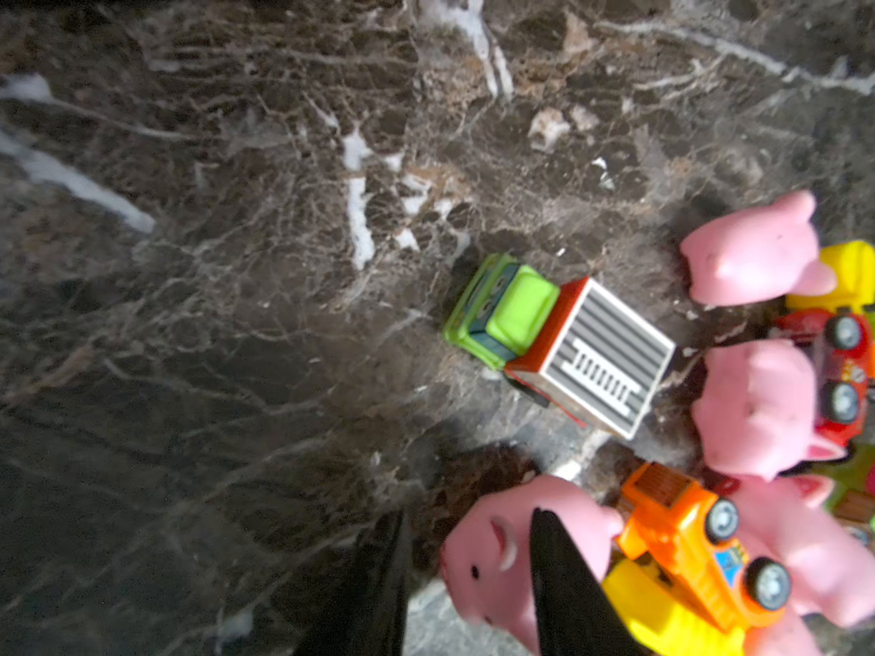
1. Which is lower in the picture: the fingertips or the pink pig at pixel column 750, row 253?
In the picture, the fingertips appear lower than the pink pig at pixel column 750, row 253.
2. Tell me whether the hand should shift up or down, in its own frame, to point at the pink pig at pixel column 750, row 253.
It's up in the gripper's frame.
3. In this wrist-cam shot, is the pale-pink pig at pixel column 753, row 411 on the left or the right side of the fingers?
Pretty sure it's right.
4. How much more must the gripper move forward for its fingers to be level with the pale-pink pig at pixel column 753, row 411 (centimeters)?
The pale-pink pig at pixel column 753, row 411: 2.6 cm.
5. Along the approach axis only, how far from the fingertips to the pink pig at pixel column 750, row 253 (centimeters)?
Around 5.3 cm to go.
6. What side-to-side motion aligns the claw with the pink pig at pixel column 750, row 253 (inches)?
It comes to 3.6 in right.
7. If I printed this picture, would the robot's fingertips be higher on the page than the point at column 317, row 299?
No.
